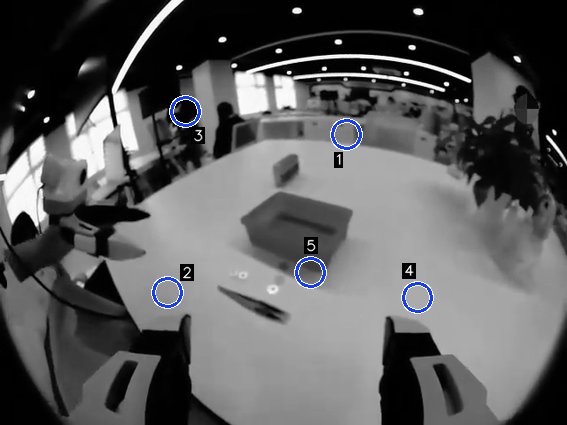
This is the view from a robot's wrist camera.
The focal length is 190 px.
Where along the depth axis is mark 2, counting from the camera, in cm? 26.4
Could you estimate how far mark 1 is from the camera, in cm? 228.2
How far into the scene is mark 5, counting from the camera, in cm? 28.5
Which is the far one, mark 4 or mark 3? mark 3
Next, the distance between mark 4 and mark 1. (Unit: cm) 255.2
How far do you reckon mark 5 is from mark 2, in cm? 24.8
